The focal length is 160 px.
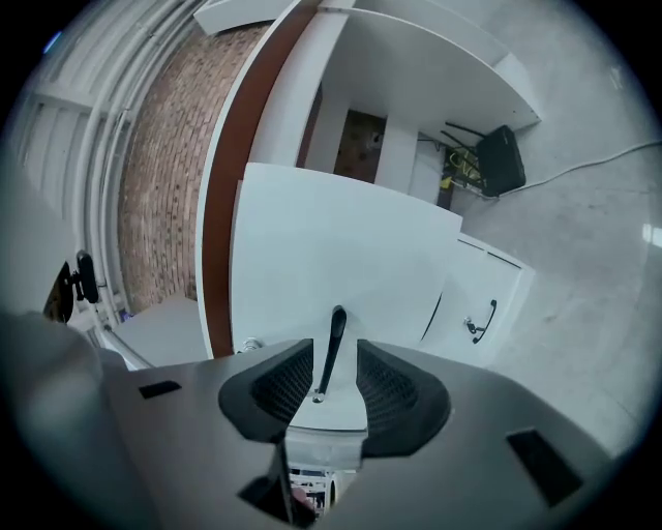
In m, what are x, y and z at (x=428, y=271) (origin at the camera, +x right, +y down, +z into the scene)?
(0.078, 0.006, 0.113)

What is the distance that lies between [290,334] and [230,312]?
0.633 feet

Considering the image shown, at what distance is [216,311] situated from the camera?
20.5 cm

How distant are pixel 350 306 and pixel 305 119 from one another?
26.9 cm

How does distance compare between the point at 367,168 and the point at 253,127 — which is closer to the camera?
the point at 253,127

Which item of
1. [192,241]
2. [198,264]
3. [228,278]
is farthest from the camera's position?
[192,241]

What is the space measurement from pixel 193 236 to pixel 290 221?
3.306ft

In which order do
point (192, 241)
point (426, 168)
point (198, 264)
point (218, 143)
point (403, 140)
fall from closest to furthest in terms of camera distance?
point (218, 143), point (198, 264), point (403, 140), point (426, 168), point (192, 241)

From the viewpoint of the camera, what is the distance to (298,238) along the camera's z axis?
10.4cm

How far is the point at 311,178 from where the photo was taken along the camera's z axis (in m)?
0.10

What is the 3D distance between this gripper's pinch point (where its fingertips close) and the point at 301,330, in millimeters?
20

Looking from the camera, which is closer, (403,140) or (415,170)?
(403,140)

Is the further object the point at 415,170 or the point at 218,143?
the point at 415,170

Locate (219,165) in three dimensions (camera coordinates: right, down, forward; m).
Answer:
(-0.137, -0.121, 0.148)

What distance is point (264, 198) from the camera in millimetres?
98

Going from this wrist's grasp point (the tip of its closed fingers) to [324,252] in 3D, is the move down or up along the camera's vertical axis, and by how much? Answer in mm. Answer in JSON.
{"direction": "up", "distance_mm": 61}

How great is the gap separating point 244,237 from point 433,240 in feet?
0.47

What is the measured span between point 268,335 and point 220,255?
152 mm

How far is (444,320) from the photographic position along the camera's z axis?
265 millimetres

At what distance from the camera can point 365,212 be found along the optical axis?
0.10 m

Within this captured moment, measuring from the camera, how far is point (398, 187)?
0.60m

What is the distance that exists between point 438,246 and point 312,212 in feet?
0.33

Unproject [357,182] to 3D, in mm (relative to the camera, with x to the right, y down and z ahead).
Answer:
(18, -55, 98)

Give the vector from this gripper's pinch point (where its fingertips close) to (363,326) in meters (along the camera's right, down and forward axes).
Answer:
(0.033, -0.003, 0.013)

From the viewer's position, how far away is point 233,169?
17.5cm

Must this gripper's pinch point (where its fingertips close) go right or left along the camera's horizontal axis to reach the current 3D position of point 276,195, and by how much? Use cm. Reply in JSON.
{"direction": "left", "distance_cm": 3.0}

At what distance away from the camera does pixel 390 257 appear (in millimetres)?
109
